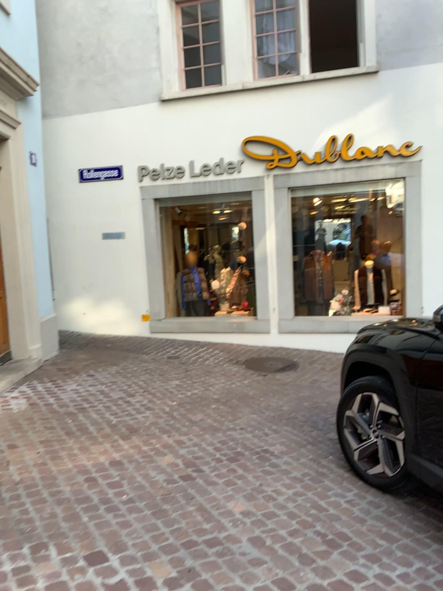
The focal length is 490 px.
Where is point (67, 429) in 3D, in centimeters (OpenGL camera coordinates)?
(-119, -103, -377)

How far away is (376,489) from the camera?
10.1 ft

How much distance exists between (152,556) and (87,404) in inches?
91.5

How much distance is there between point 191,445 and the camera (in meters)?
3.61

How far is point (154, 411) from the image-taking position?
170 inches

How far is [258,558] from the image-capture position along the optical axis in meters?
2.31

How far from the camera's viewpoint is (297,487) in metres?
3.06

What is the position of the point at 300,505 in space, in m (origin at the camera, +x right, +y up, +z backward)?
(0.44, -1.21, -2.83)

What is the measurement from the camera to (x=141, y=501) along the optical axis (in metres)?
2.75

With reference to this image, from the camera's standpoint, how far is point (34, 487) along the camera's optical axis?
285 centimetres

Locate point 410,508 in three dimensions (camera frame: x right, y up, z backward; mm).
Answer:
(1098, -1248, -2883)

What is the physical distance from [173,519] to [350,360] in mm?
1501

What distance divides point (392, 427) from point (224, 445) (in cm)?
126

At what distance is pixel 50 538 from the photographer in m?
2.36

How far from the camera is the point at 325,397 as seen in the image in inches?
197
